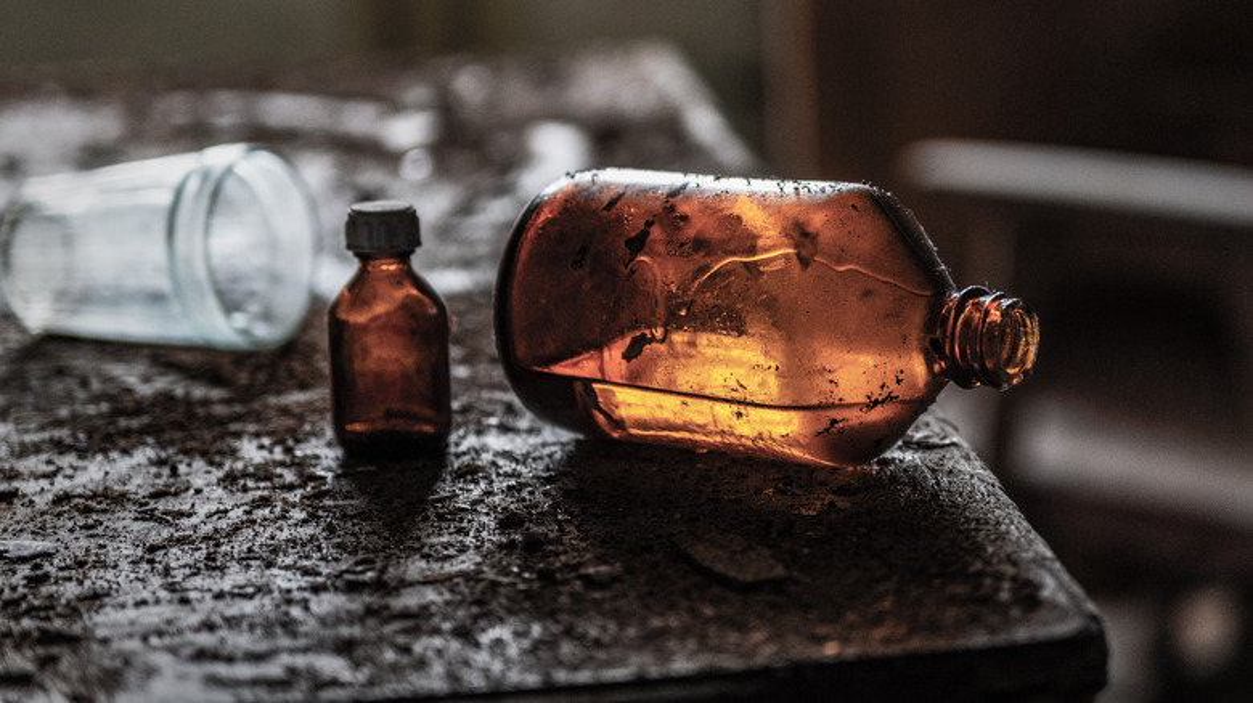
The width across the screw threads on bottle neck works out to 28 millimetres.
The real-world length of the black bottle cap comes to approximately 22 millimetres.
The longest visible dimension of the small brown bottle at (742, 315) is 155 millimetres.
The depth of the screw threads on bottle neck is 510 millimetres.
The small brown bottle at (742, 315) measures 77 millimetres across.
